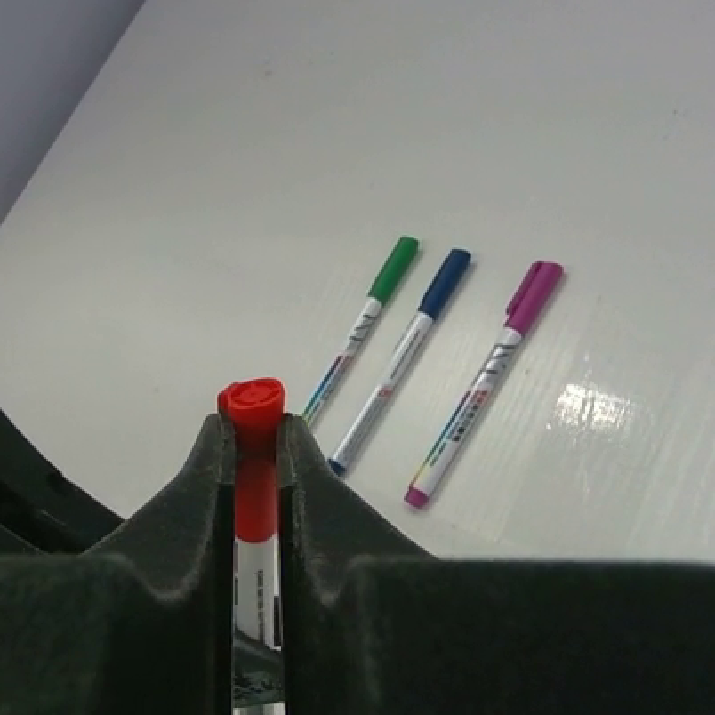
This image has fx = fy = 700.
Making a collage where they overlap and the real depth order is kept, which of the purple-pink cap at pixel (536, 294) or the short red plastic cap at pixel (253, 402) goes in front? the short red plastic cap
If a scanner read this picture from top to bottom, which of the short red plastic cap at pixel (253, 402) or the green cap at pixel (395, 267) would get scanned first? the green cap
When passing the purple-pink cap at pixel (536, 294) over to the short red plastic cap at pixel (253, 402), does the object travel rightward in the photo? no
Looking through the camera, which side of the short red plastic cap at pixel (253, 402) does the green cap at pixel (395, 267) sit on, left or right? right
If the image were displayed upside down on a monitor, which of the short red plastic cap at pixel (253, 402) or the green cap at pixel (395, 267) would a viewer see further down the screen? the green cap
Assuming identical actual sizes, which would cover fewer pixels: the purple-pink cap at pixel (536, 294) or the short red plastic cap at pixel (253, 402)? the purple-pink cap
